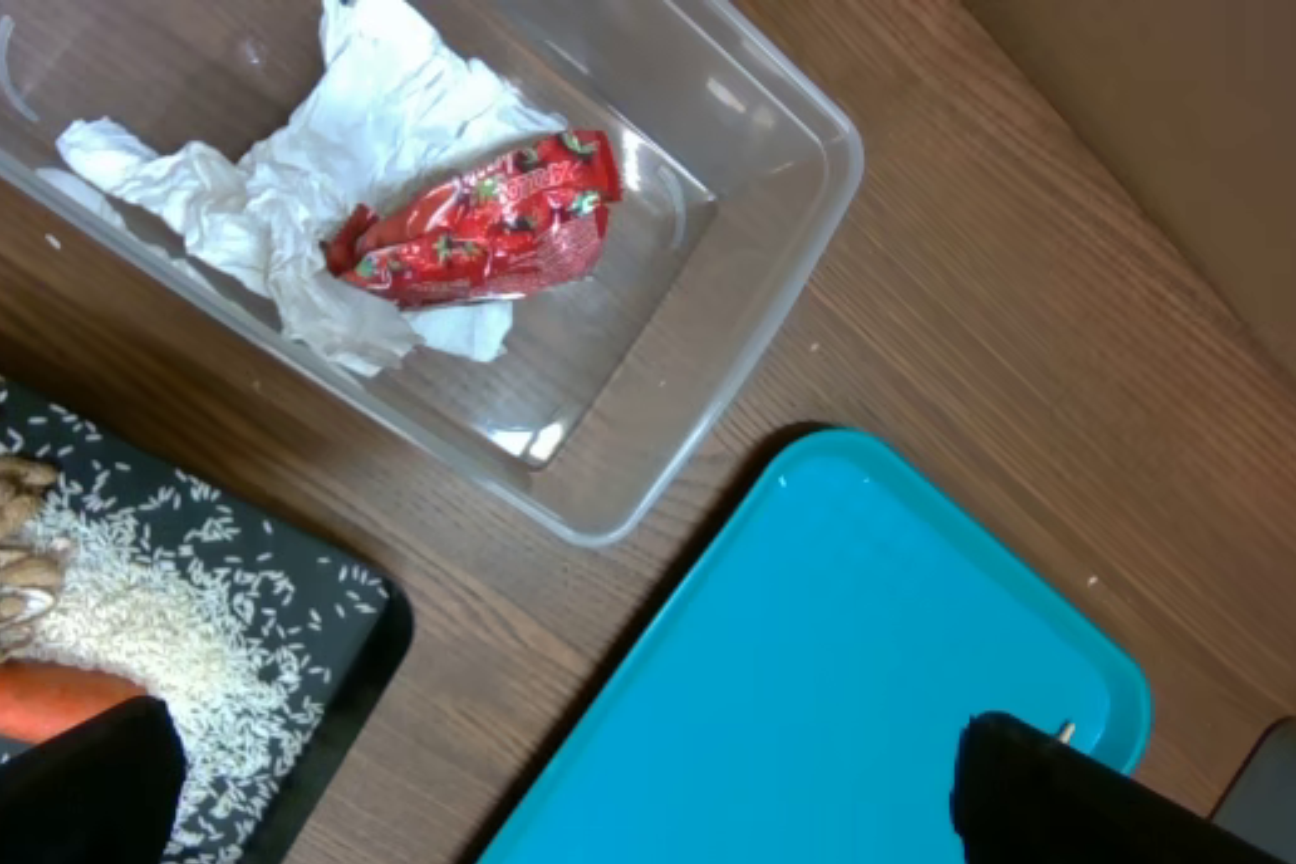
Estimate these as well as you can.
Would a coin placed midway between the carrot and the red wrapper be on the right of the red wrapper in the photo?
No.
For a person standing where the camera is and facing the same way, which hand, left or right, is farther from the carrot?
Right.
